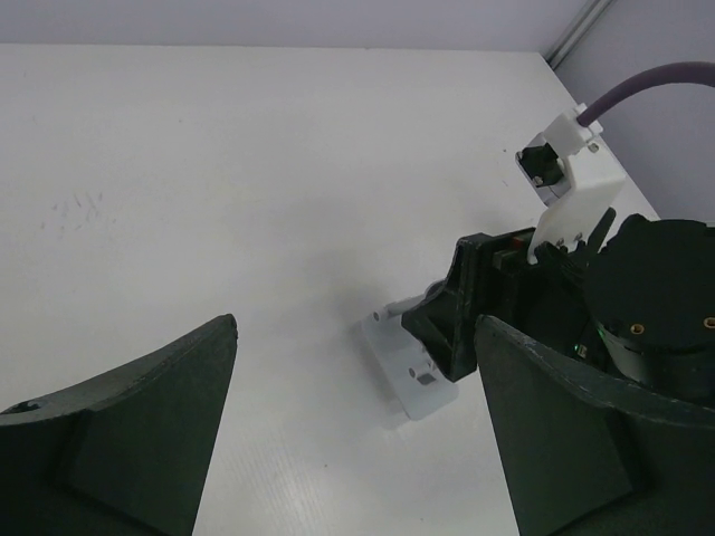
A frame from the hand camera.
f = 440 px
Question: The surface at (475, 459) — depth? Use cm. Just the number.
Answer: 44.0

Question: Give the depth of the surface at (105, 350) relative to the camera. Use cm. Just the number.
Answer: 37.4

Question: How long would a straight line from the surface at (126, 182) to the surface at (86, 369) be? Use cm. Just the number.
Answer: 19.6

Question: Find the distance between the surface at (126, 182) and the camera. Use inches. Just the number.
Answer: 17.7

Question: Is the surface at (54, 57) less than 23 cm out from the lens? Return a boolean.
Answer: False

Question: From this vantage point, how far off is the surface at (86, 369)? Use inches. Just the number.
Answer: 14.3

